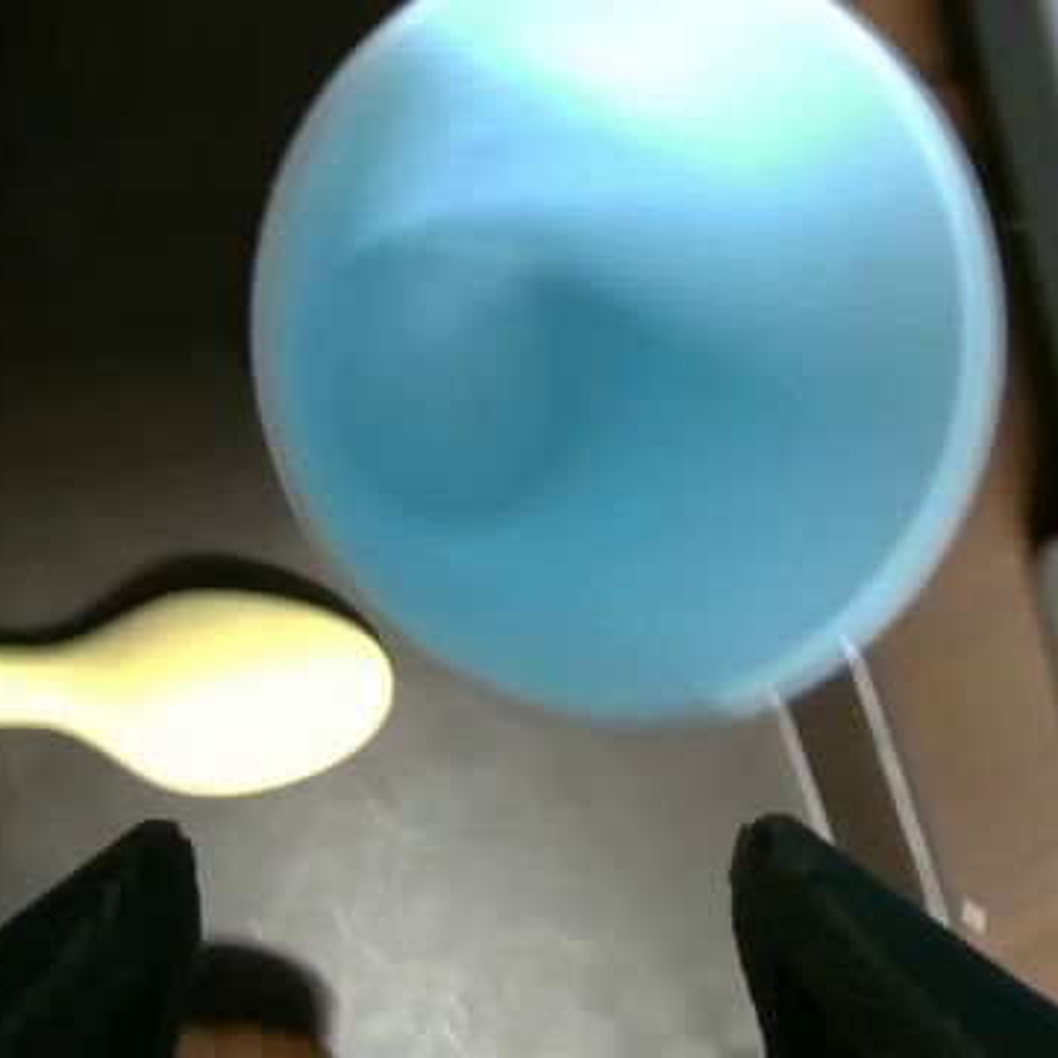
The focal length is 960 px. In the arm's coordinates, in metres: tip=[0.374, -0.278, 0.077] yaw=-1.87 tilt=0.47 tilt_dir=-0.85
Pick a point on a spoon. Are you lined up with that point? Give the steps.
Spoon: at (224, 689)
Going straight down, the gripper lands at: (340, 698)
Error right in the picture ≈ -0.020 m
Error up in the picture ≈ 0.002 m
Picture right, in the arm's axes = (cos(yaw), sin(yaw)) = (cos(-1.87), sin(-1.87)) = (-0.295, -0.956)
Picture up, in the arm's axes = (-sin(yaw), cos(yaw)) = (0.956, -0.295)
Move = error right * picture right + error up * picture up = -0.020 * (-0.295, -0.956) + 0.002 * (0.956, -0.295) = (0.008, 0.019) m
New position = tip + move = (0.374, -0.278) + (0.008, 0.019) = (0.382, -0.259) m
Distance to move = sqrt(0.008^2 + 0.019^2) = 0.021 m
Lined up (within 0.02 m)? 0.021 >= 0.02, so no
